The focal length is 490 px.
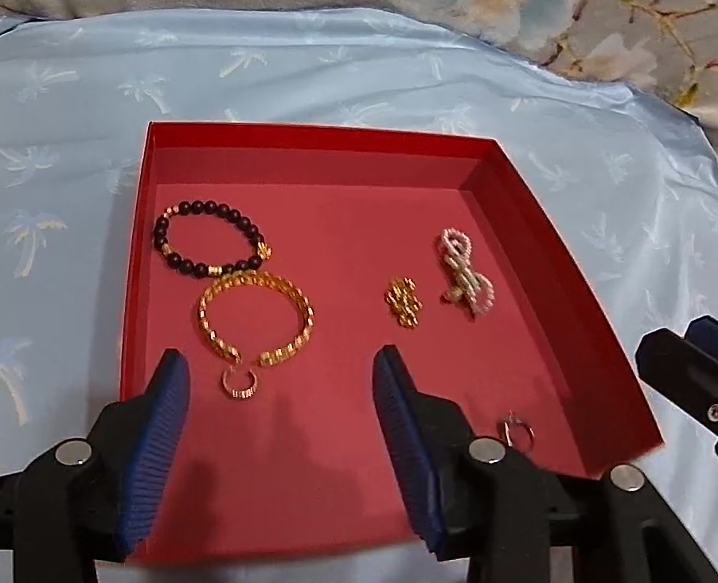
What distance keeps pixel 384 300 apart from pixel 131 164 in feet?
0.63

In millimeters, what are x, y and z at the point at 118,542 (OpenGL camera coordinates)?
(-36, -41, -63)

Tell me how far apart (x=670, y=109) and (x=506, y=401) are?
0.50 meters

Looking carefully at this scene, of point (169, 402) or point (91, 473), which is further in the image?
point (169, 402)

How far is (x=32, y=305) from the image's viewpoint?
0.22 m

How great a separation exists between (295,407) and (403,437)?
13.9 centimetres

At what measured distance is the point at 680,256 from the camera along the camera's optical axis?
398 millimetres

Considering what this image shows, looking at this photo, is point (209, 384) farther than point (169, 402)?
Yes

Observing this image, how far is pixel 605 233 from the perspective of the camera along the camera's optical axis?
371 mm

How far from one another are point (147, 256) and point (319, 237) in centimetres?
10.6

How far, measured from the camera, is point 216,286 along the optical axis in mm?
251

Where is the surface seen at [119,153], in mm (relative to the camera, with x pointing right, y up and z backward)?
(-166, 95, -303)

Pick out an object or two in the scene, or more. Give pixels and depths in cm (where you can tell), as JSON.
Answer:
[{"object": "red tray", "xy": [342, 207], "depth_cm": 32.1}, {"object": "small gold ring", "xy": [234, 393]}, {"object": "black bead bracelet", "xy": [163, 235]}, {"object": "gold bracelet", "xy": [211, 336]}]

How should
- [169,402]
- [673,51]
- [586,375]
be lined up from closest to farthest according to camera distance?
1. [169,402]
2. [586,375]
3. [673,51]

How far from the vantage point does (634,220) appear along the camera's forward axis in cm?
38.8

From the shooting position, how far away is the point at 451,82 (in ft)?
1.37

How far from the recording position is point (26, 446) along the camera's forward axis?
0.17m

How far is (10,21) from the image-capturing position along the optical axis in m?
0.36
